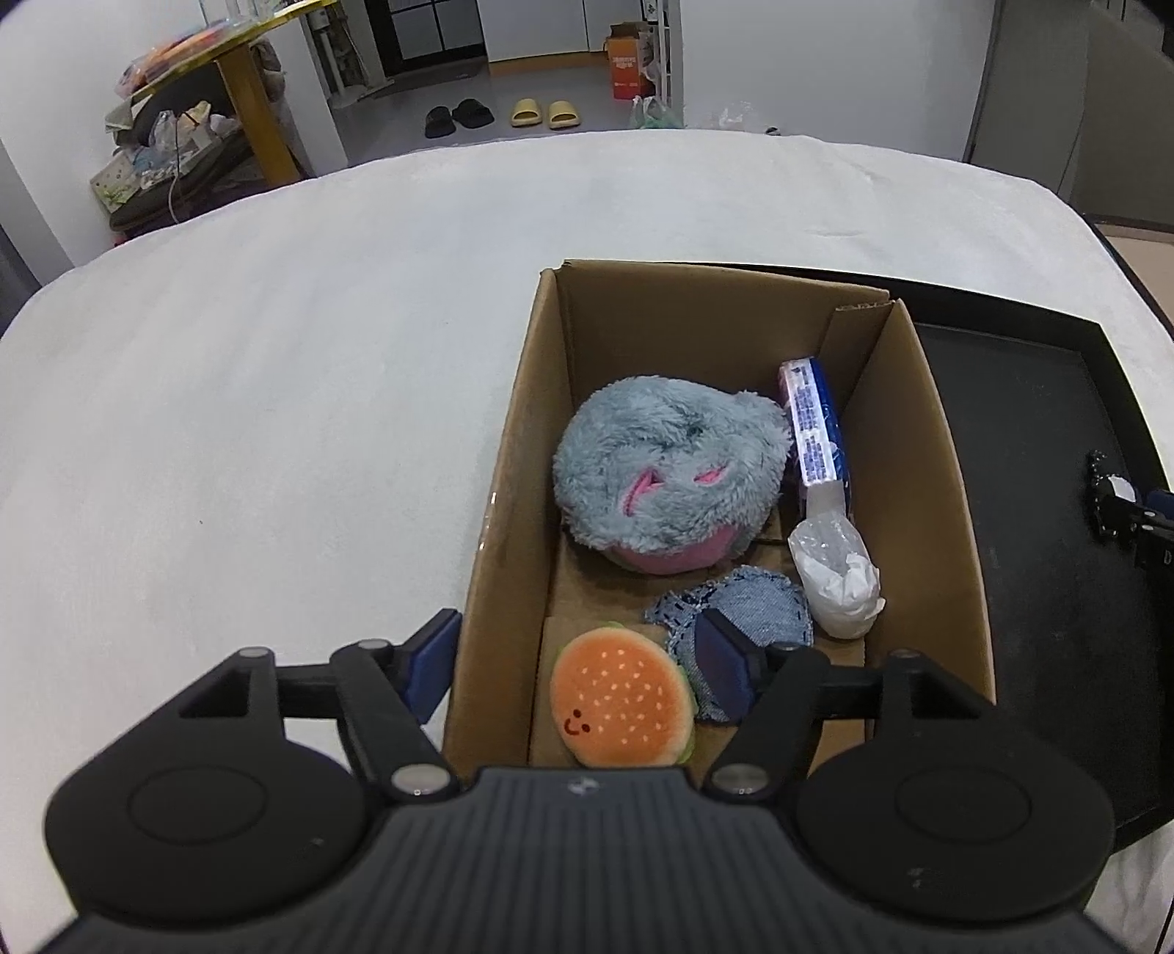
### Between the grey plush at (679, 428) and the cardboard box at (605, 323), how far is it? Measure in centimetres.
6.5 cm.

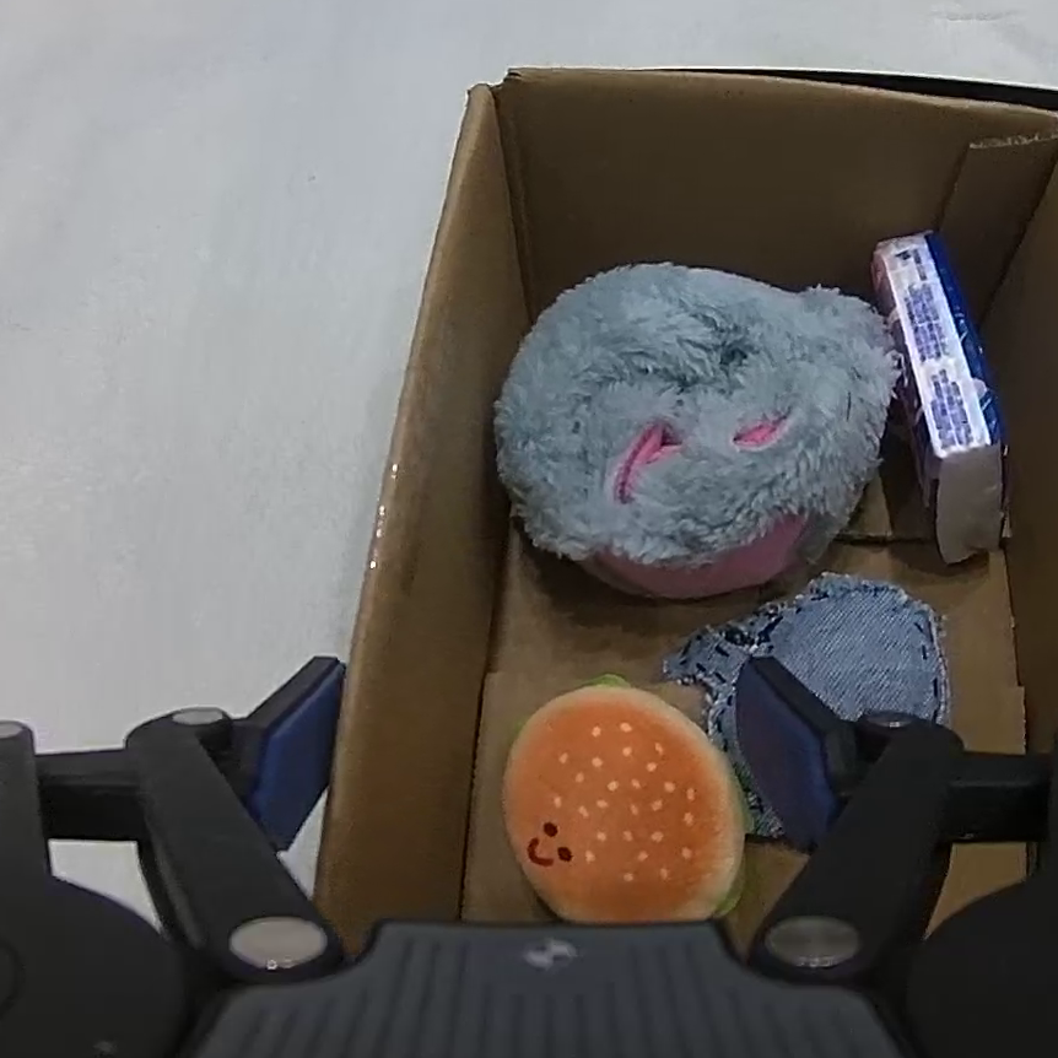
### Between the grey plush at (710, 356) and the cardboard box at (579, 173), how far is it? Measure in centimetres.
6.5 cm.

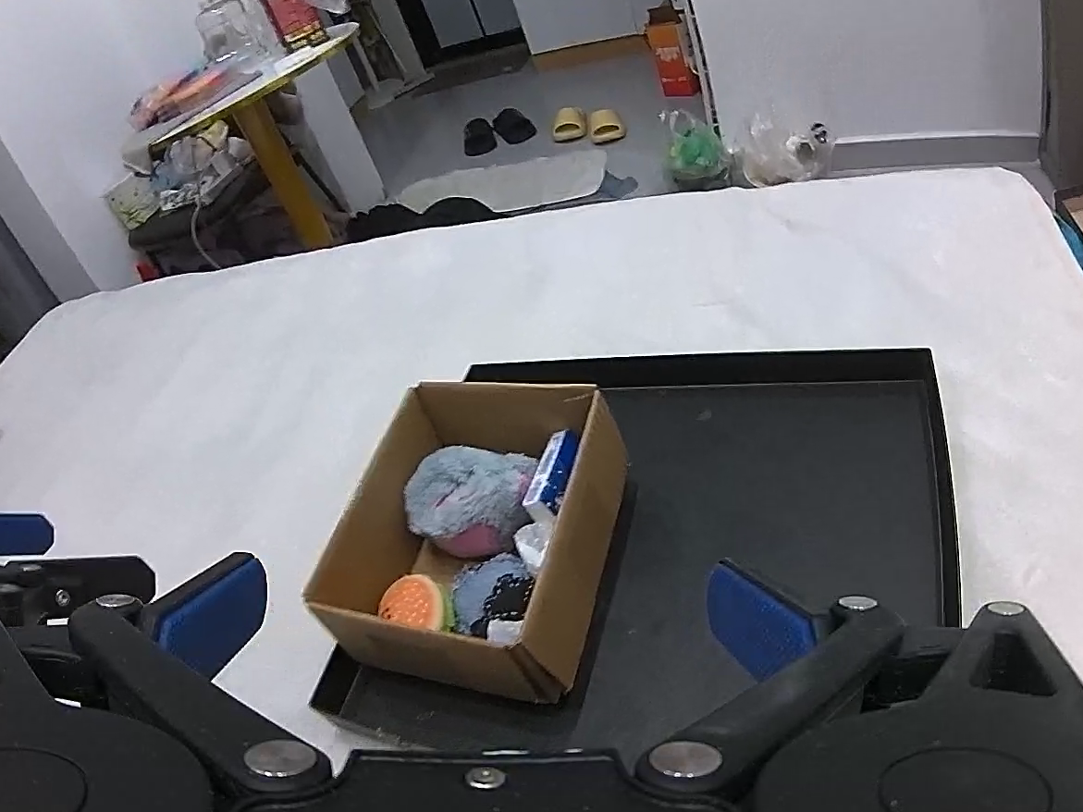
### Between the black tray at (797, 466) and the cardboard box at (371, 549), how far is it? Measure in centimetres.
31.8 cm.

